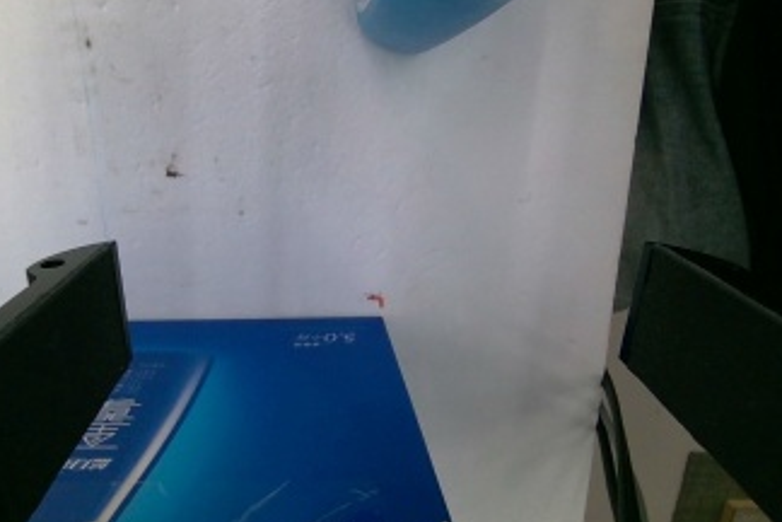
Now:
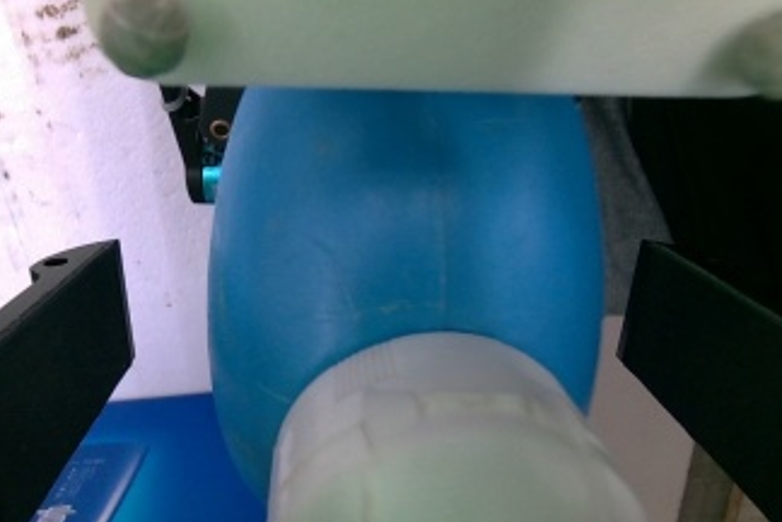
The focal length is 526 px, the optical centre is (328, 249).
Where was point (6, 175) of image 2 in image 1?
[88, 43]
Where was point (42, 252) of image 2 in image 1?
[111, 140]
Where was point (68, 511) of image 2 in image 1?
[132, 404]
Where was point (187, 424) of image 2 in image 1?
[251, 341]
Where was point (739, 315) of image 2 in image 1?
on the gripper
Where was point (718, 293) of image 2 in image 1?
on the gripper
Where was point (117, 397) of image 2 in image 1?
[166, 315]
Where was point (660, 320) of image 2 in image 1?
on the gripper
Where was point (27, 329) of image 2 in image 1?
on the gripper
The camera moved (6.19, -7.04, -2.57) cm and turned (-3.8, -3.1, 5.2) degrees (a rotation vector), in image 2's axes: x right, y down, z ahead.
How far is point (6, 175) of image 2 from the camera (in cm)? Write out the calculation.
In image 1: (88, 43)
Lens distortion: small
Without the rotation = (88, 43) rotated by (3.8, 3.1, -5.2) degrees = (97, 29)
Parallax in y = 29 − 175 = -146 px
Pixels from centre = 29 − 249 = -220 px
Depth = (focal length × move down − pixels from centre × move ahead) / parallax = (526 × (-7.04) − (-220) × (-2.57)) / (-146) = (-3703.04 − 565.4) / (-146) = -4268.44 / (-146) = 29.2 cm
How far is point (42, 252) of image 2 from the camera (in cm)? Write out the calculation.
In image 1: (111, 140)
Lens distortion: small
Without the rotation = (111, 140) rotated by (3.8, 3.1, -5.2) degrees = (130, 125)
Parallax in y = 125 − 252 = -127 px
Pixels from centre = 125 − 249 = -124 px
Depth = (focal length × move down − pixels from centre × move ahead) / parallax = (526 × (-7.04) − (-124) × (-2.57)) / (-127) = (-3703.04 − 318.68) / (-127) = -4021.72 / (-127) = 31.7 cm
